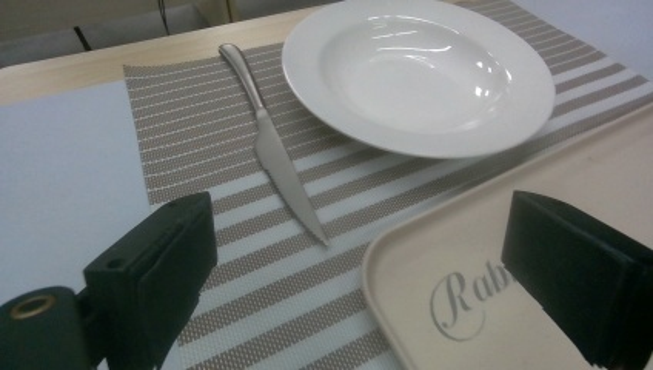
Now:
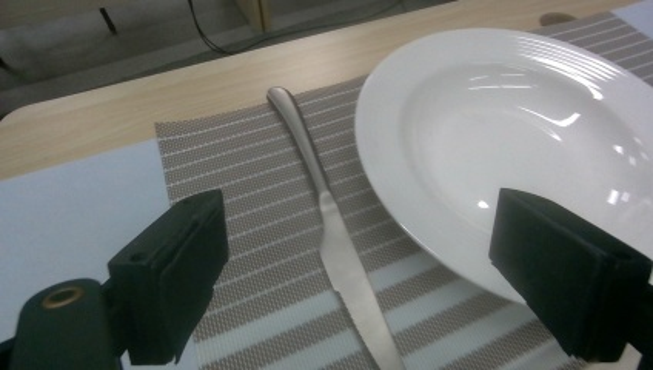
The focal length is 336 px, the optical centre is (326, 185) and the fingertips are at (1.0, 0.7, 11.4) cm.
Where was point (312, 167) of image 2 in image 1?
[252, 94]
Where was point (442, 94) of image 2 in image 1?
[353, 42]
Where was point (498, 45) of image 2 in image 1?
[389, 4]
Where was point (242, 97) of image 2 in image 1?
[199, 55]
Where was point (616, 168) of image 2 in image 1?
[479, 76]
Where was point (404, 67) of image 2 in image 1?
[322, 22]
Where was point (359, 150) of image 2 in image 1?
[288, 79]
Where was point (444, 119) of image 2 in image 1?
[355, 60]
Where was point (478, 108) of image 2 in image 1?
[379, 51]
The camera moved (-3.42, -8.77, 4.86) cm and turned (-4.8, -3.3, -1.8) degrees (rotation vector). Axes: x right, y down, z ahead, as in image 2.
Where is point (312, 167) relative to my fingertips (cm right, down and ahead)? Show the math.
In image 1: (252, 94)
Lens distortion: small
Corrected for the turn = (252, 94) rotated by (4.8, 3.3, 1.8) degrees = (274, 62)
Parallax in y = 62 − 167 = -105 px
Pixels from centre = 62 − 185 = -123 px
Depth = (focal length × move down − pixels from centre × move ahead) ÷ parallax = (336 × (-8.77) − (-123) × 4.86) ÷ (-105) = (-2946.72 − (-597.78)) ÷ (-105) = -2348.94 ÷ (-105) = 22.4 cm
Right of the camera = (x − centre x) × depth ÷ focal length = (312 − 326) × 22.4 ÷ 336 = -0.9 cm
Down from the camera = (y − centre y) × depth ÷ focal length = (167 − 185) × 22.4 ÷ 336 = -1.2 cm
From the fingertips = (right, down, depth) − fingertips = (-0.9, -1.2, 22.4) − (1.0, 0.7, 11.4) = (-1.9, -1.9, 11.0) cm
Between the fingers? no
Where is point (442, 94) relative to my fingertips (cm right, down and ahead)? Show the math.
In image 1: (353, 42)
Lens distortion: small
Corrected for the turn = (353, 42) rotated by (4.8, 3.3, 1.8) degrees = (379, 8)
Parallax in y = 8 − 94 = -86 px
Pixels from centre = 8 − 185 = -177 px
Depth = (focal length × move down − pixels from centre × move ahead) ÷ parallax = (336 × (-8.77) − (-177) × 4.86) ÷ (-86) = (-2946.72 − (-860.22)) ÷ (-86) = -2086.5 ÷ (-86) = 24.3 cm
Right of the camera = (x − centre x) × depth ÷ focal length = (442 − 326) × 24.3 ÷ 336 = 8.4 cm
Down from the camera = (y − centre y) × depth ÷ focal length = (94 − 185) × 24.3 ÷ 336 = -6.6 cm
From the fingertips = (right, down, depth) − fingertips = (8.4, -6.6, 24.3) − (1.0, 0.7, 11.4) = (7.4, -7.3, 12.9) cm
Between the fingers? no
